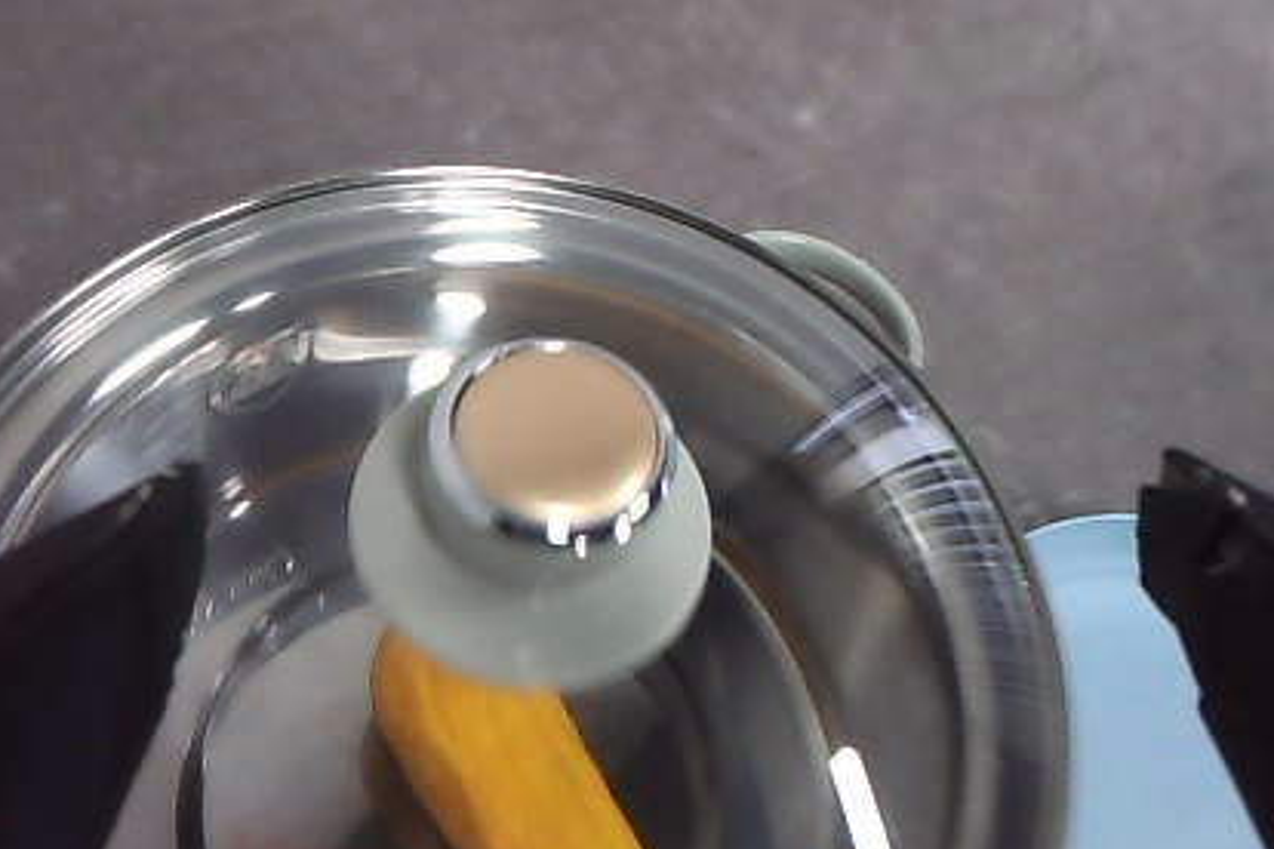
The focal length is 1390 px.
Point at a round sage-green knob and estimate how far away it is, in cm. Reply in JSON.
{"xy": [533, 509], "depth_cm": 24.7}
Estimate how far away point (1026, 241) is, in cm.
60.8
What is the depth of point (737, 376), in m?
0.369
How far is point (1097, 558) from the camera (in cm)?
48.4
